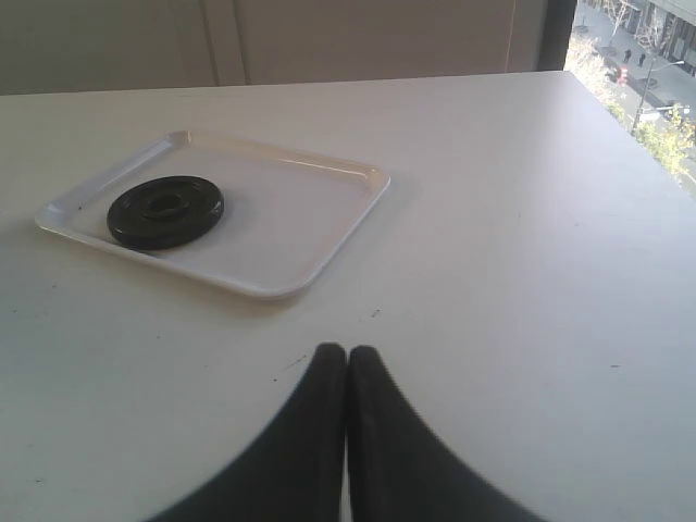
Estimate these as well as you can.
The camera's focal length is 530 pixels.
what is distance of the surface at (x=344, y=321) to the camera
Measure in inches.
I'd say 14.2in.
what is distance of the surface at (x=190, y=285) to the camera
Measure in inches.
I'd say 15.8in.
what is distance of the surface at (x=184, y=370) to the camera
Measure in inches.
I'd say 13.2in.
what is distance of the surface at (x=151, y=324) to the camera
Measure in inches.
I'd say 14.5in.
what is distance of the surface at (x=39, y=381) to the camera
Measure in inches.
I'd say 13.2in.
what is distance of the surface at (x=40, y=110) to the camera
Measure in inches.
I'd say 27.6in.
